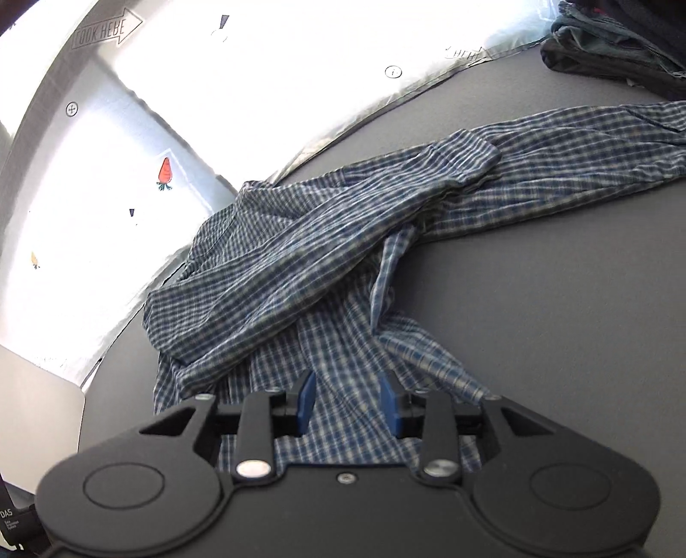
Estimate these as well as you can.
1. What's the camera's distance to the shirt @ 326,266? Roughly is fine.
272 millimetres
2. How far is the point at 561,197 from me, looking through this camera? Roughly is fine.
210 millimetres
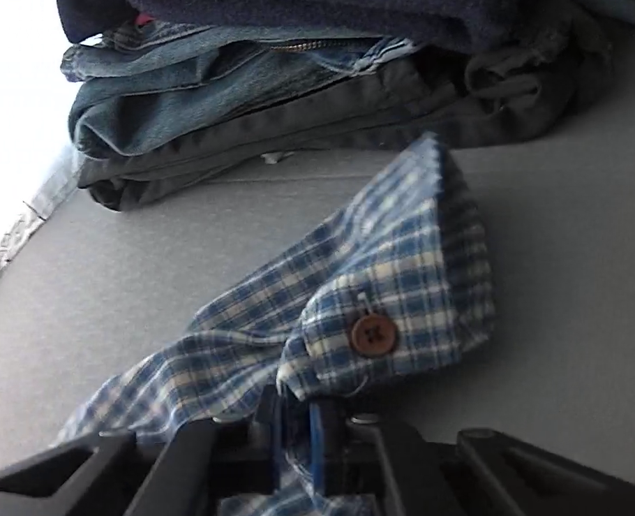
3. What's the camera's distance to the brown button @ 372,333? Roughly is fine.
137 millimetres
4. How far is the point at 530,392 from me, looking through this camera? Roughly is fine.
144 millimetres
